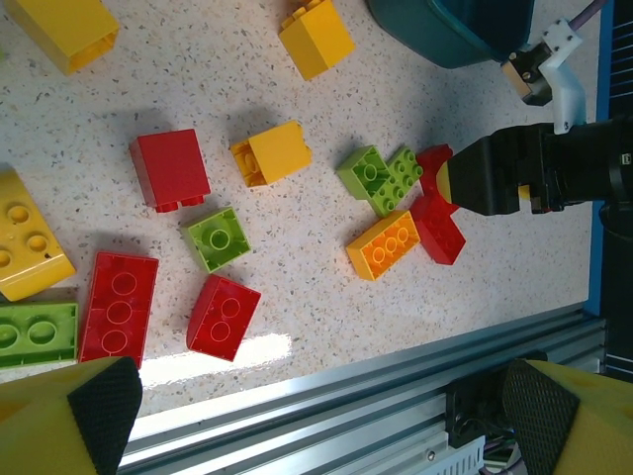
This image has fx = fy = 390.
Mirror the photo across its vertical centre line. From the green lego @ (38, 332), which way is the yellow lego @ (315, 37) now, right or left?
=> left
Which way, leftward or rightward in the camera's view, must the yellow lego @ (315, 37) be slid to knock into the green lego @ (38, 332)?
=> leftward
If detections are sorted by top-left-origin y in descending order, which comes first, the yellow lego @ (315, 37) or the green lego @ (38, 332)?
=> the green lego
